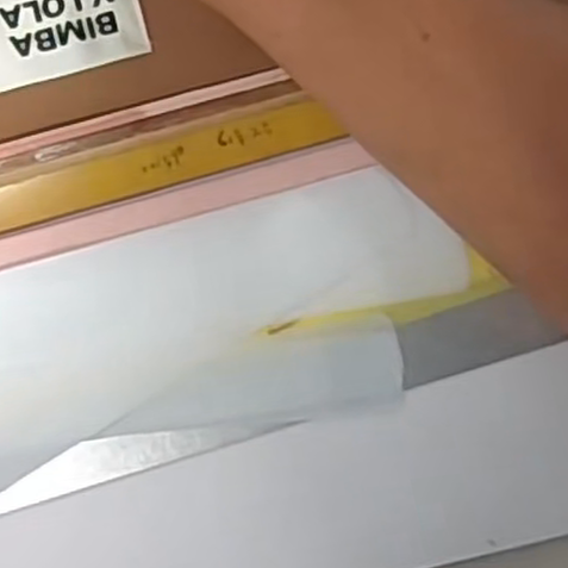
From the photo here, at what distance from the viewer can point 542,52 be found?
0.245 metres

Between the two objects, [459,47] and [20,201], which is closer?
[459,47]

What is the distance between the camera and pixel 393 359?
0.972 ft

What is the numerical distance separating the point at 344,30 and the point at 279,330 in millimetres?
103

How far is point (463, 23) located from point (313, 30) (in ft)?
0.137

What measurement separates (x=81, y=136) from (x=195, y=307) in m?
0.070

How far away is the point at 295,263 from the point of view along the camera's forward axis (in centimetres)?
29.5

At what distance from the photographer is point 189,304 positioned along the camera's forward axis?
294mm

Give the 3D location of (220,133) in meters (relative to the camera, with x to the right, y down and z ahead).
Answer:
(-0.021, -0.051, 0.291)

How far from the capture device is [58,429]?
0.959 feet

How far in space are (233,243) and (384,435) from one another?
7.9 centimetres

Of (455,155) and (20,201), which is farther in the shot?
(20,201)

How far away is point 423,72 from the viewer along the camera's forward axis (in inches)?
9.52

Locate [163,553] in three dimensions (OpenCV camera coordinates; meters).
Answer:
(-0.041, 0.088, 0.304)

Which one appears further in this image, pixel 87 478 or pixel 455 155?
pixel 87 478

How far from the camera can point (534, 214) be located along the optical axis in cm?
24.7

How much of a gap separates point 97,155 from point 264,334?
8.2 centimetres

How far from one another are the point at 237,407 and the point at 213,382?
11mm

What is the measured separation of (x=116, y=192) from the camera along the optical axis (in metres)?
0.290

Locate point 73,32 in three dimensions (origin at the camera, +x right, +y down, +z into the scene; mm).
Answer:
(-73, -87, 291)

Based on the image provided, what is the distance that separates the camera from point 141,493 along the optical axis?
30.2 centimetres
